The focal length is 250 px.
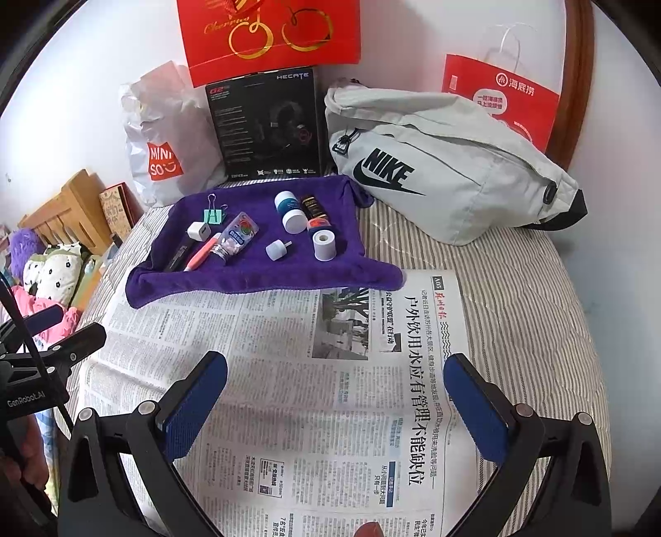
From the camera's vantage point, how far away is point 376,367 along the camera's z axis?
10.07 inches

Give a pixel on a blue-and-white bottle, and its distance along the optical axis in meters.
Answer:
(288, 210), 0.369 meters

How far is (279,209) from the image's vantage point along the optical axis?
0.383m

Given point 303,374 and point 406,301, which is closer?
point 303,374

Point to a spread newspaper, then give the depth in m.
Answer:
(288,371), 0.257 m

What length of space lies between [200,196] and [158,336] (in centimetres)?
28.2

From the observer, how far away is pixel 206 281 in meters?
0.307

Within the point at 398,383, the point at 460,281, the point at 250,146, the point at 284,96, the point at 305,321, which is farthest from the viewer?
the point at 250,146

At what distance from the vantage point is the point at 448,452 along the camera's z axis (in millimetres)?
191

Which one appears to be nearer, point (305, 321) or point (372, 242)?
point (305, 321)

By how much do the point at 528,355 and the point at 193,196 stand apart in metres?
0.617

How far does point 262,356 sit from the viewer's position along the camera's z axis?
26.9cm

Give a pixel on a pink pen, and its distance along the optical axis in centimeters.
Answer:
(203,252), 35.6 centimeters

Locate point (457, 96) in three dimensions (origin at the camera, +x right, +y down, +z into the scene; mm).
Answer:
(174, -266, 264)

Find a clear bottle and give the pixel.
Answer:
[236,237]

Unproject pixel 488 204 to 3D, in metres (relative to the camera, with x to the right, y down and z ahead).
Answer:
(0.195, -0.099, 0.274)

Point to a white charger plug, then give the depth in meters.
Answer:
[197, 231], 0.367 meters

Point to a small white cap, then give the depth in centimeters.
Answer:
(275,250), 33.8 centimeters

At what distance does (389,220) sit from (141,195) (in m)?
0.577

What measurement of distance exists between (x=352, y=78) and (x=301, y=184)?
25.2 centimetres

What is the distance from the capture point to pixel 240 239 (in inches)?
13.83

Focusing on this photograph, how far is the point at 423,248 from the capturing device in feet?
1.186

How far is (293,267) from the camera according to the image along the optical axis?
0.297 m
